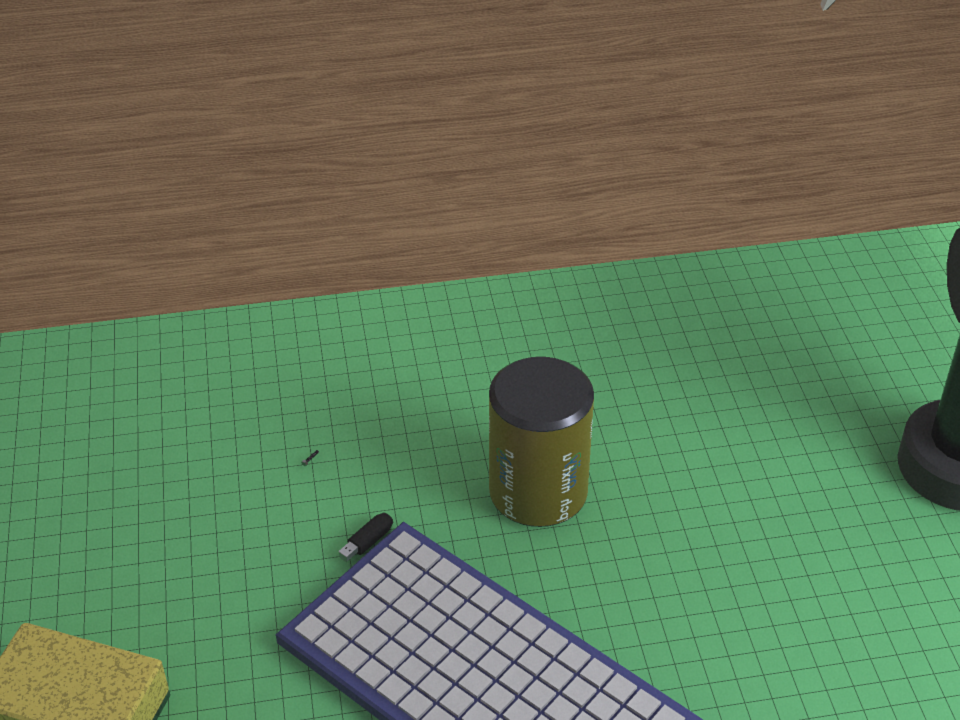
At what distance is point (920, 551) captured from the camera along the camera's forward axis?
107.8 cm

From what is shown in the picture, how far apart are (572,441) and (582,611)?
0.12m

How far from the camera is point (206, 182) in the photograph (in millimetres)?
2963

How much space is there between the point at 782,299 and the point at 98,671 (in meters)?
0.65

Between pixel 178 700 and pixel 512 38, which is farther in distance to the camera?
pixel 512 38

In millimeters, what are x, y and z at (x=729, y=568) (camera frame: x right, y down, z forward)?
(179, 150, 1068)

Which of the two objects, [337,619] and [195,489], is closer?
[337,619]

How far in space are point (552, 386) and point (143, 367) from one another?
0.37 meters

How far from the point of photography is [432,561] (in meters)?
1.05

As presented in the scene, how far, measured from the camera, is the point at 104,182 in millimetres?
2965

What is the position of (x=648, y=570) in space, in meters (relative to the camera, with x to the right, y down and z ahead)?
(0.121, 0.151, 1.067)

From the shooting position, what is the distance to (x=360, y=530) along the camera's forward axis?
108.0 cm

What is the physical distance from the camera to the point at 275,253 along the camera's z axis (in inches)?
110.31

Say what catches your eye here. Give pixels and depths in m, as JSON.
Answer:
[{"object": "plug", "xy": [366, 536], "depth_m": 1.075}]

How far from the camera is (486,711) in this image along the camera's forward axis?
96.4 cm

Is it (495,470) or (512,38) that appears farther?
(512,38)

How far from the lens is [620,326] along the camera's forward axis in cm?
125.4

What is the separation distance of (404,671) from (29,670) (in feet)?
0.80
